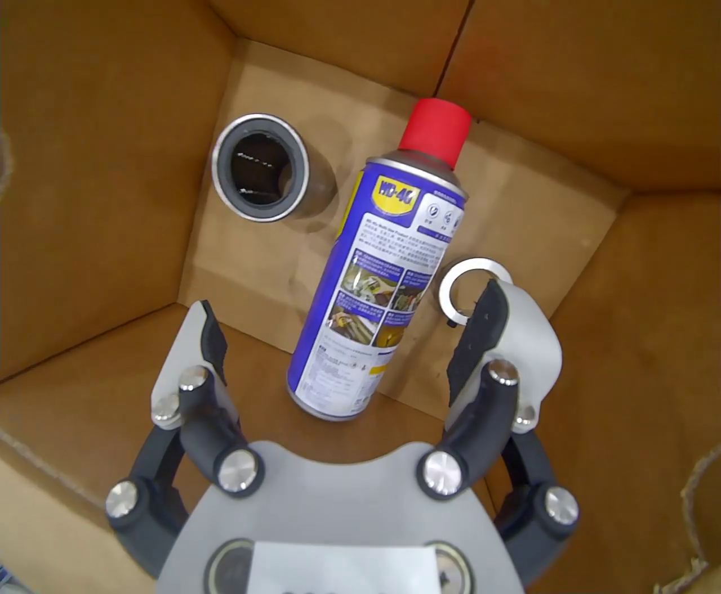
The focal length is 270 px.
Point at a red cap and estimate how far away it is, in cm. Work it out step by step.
Position in the image: (436, 134)
Opposite edges: (410, 119), (464, 141)
Apparent span = √((464 - 410)² + (141 - 119)²) = 58 px
Actual span ≈ 3.1 cm
Depth = focal length × actual span / apparent span = 270 × 3.1 / 58 = 14.4 cm
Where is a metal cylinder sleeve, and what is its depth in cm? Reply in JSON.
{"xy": [261, 167], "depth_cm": 15.5}
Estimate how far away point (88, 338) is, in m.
0.163
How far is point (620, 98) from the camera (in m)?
0.090
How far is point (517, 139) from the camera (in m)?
0.164
